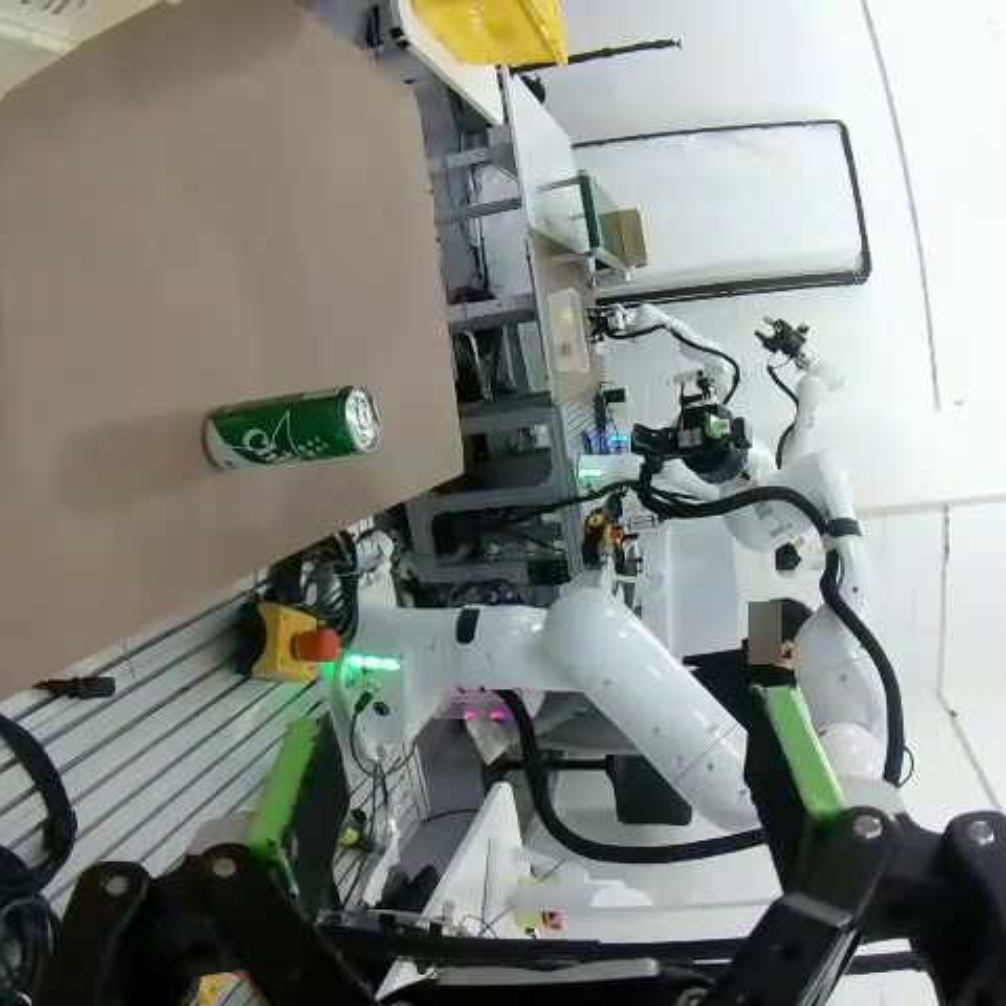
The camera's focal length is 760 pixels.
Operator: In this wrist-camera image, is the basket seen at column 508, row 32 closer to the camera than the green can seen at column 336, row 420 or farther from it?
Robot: farther
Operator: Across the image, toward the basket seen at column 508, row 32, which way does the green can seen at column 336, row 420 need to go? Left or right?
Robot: right
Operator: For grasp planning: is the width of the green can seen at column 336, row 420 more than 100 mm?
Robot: no
